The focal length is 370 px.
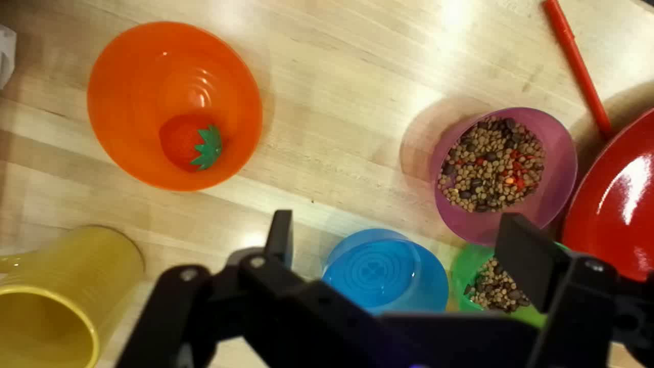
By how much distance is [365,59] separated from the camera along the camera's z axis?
0.309m

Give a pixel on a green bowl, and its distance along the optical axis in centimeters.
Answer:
(468, 271), 34.6 centimeters

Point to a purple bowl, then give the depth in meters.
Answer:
[503, 168], 0.333 meters

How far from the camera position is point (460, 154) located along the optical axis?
33.5 cm

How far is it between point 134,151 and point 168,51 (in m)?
0.081

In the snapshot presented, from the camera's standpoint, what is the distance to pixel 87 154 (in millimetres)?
317

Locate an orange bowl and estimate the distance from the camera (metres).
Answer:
(173, 107), 0.306 metres

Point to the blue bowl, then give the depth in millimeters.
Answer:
[373,271], 372 millimeters

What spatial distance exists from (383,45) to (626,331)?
25.5 cm

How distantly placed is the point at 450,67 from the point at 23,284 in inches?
13.89

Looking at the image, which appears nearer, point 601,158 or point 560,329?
point 560,329

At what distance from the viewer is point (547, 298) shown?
12.6 centimetres

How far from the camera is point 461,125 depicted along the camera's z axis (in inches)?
12.74

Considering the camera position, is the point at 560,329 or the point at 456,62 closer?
the point at 560,329

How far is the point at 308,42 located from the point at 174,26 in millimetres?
100

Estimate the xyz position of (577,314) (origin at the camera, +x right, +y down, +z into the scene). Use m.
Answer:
(0.057, 0.030, 0.086)

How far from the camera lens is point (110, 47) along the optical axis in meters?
0.260

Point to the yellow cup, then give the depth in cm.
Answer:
(97,274), 28.3 cm

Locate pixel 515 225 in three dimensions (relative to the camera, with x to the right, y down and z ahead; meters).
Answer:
(0.073, 0.016, 0.145)

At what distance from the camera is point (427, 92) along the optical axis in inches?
12.70

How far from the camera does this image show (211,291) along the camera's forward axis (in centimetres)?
10.8

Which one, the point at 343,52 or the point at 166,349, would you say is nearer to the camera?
the point at 166,349
